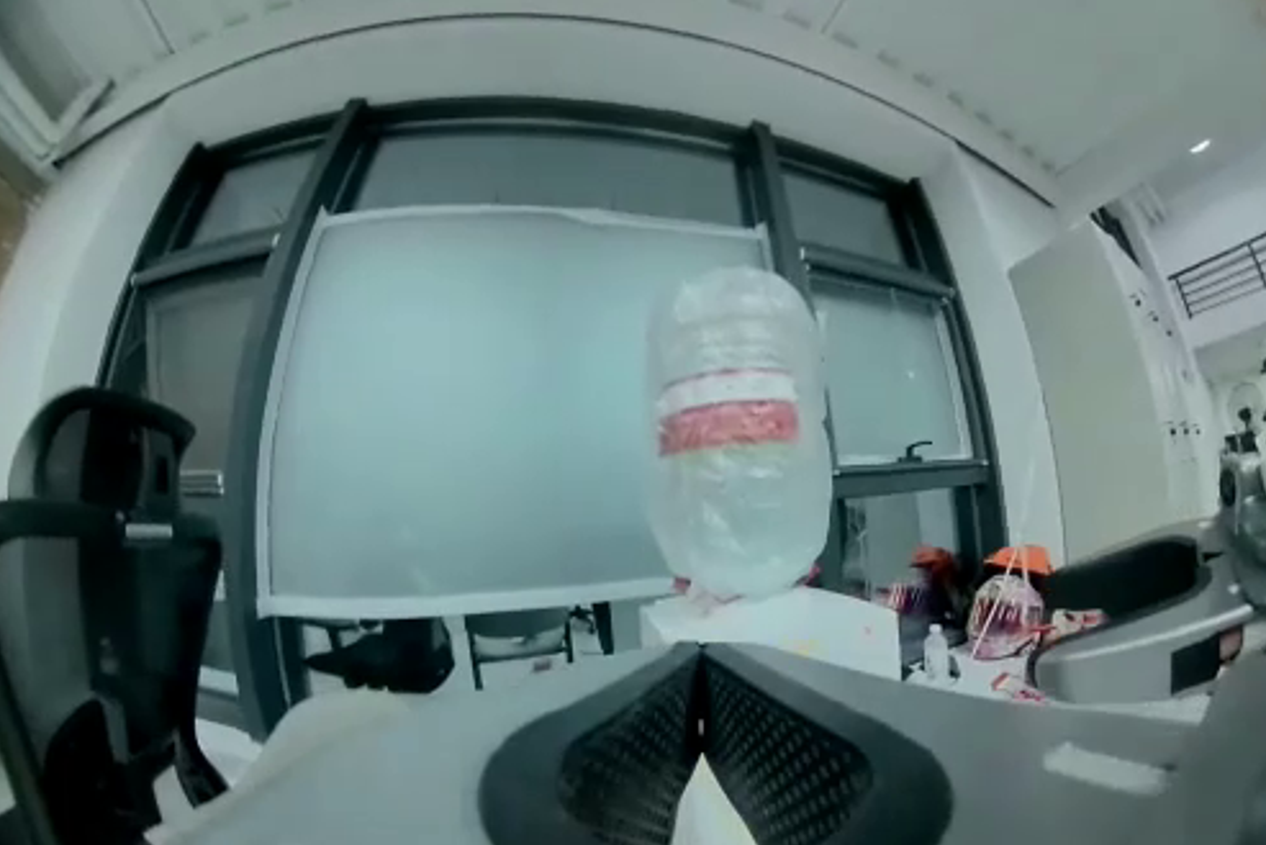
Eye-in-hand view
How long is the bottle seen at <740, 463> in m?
0.431
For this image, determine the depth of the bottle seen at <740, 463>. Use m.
0.470
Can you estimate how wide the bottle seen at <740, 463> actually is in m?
0.245
